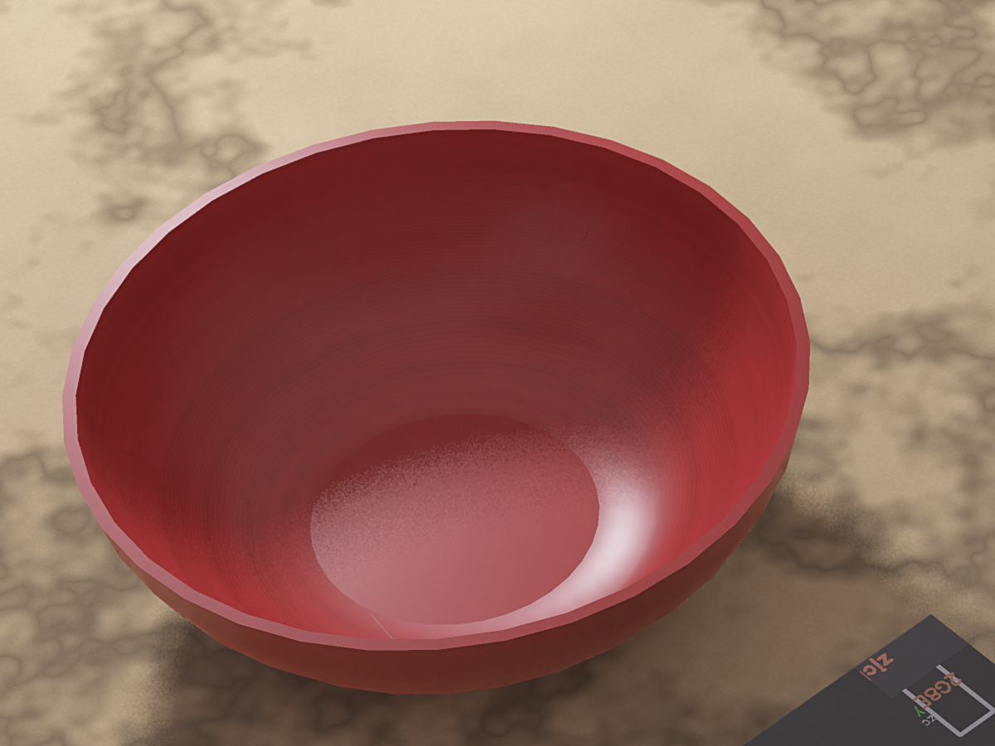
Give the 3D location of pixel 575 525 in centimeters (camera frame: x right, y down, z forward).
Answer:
(1.8, 3.4, 96.2)

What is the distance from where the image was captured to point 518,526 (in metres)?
0.964

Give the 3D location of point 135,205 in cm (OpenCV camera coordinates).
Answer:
(-9.0, -4.2, 105.9)

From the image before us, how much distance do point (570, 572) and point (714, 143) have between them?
150 millimetres

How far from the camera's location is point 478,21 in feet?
3.602

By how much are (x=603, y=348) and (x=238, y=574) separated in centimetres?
10.4

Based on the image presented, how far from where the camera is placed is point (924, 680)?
34.46 inches

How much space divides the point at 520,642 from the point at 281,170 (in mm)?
159

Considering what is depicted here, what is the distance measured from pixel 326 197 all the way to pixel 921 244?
0.145 metres

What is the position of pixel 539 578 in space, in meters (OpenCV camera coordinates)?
(0.009, 0.046, 0.952)

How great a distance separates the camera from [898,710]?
0.870m

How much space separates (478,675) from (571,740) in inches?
1.67

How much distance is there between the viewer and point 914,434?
0.979 m

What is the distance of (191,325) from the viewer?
0.982 metres

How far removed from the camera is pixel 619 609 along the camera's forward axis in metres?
0.884

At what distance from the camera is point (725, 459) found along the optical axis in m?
0.953

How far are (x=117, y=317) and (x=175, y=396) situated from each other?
2.5cm

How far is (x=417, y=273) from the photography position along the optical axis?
1.002 metres
